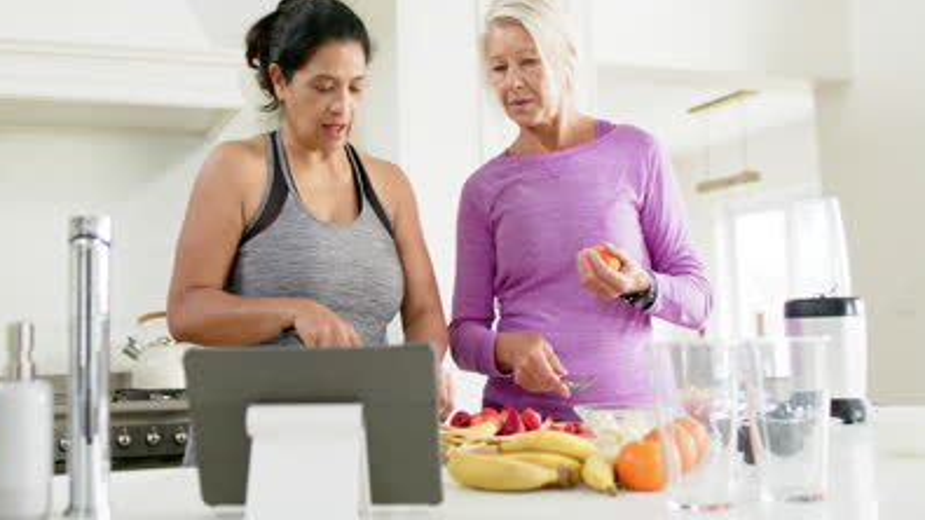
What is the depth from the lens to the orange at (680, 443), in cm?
90.8
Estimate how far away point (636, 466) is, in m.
0.986
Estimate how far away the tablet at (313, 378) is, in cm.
85.9
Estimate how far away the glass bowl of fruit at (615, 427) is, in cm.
106.5
